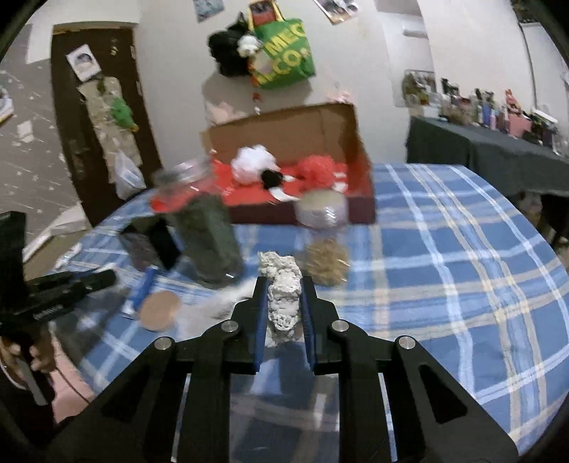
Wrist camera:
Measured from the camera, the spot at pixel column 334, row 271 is 19 cm away.
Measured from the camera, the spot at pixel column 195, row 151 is 148 cm away.
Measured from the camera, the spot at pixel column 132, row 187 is 118 cm away.
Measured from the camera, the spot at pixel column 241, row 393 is 12 cm away.
